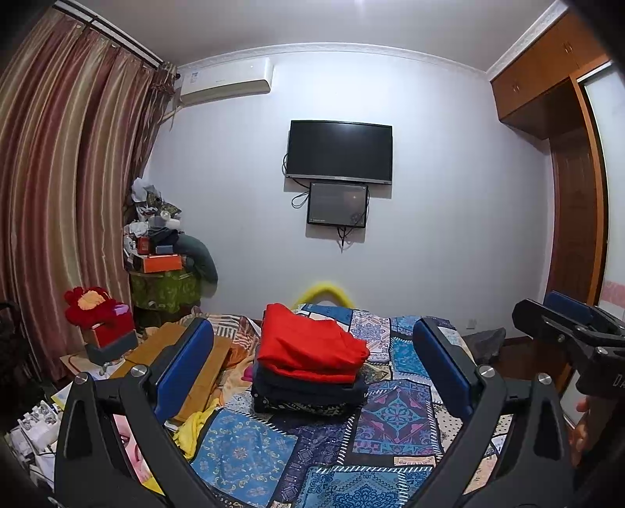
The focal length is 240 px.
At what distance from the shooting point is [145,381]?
62 mm

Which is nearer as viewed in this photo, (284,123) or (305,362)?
(305,362)

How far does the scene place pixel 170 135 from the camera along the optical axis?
5.607 feet

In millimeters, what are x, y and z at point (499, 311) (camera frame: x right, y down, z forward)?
(1635, 522, 1584)

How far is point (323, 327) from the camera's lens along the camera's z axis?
22.90 inches

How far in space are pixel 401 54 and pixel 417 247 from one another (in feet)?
5.468

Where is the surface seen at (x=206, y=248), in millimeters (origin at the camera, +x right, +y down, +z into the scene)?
(-791, -22, 1665)

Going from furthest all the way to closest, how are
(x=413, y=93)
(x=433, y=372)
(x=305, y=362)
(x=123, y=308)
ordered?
(x=413, y=93), (x=123, y=308), (x=305, y=362), (x=433, y=372)

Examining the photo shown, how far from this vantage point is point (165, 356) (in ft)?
0.257

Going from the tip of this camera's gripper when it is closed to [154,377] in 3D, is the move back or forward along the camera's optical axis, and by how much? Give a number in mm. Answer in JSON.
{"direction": "back", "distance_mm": 64}

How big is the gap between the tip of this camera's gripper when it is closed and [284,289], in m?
1.651

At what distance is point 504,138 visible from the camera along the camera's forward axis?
1.414m

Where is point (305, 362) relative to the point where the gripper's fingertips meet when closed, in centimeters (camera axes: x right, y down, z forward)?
(-1.4, 18.0, 29.8)

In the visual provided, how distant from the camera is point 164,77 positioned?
1431 millimetres

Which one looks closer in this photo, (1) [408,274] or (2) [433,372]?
(2) [433,372]

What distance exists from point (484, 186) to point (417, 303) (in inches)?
42.64

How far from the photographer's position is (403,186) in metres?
1.577

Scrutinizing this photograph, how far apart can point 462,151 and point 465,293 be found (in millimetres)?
1117

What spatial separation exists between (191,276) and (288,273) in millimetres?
746

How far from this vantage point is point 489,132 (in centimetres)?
142.8

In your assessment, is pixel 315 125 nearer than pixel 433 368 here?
No

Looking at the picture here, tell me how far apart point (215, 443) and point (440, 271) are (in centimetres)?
173.3

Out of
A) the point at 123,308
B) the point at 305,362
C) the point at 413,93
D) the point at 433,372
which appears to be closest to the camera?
the point at 433,372

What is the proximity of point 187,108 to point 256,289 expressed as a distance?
1739 mm

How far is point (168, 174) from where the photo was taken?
1.737 metres

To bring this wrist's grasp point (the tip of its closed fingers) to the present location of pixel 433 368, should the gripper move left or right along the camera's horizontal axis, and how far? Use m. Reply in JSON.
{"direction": "right", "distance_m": 0.055}

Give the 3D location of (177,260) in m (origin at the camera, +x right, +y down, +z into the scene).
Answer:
(-0.899, 0.058, 1.411)
